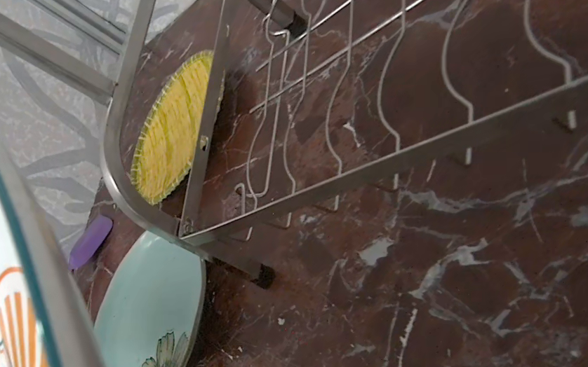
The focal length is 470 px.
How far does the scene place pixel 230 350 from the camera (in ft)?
1.166

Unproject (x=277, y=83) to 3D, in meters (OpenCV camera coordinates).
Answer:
(-0.021, -0.083, 0.466)

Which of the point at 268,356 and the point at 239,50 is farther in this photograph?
the point at 239,50

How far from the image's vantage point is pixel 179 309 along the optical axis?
1.347ft

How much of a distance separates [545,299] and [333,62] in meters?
0.237

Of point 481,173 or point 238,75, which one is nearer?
point 481,173

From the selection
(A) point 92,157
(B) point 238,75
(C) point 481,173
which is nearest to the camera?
(C) point 481,173

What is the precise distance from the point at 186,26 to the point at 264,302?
1.571ft

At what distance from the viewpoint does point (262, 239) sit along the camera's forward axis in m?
0.386

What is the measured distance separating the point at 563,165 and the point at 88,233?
57.0 centimetres

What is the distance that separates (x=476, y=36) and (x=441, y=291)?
5.71 inches

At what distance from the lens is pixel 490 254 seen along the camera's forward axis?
10.37 inches

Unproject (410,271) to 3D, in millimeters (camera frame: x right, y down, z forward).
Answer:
(60, 47, 287)

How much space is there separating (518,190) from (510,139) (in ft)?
0.092

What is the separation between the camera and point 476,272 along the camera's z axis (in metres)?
0.264

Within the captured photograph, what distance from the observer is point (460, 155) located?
0.983 ft

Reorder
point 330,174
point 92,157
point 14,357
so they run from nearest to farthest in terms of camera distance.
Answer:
point 14,357, point 330,174, point 92,157

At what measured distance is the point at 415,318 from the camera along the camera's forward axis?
0.271 m

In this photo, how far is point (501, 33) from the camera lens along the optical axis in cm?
32.1

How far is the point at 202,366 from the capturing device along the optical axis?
36.7cm

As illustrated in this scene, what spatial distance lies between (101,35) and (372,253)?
71.7cm

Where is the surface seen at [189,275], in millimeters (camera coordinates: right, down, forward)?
(-93, 77, 413)

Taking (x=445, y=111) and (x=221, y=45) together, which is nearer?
(x=445, y=111)
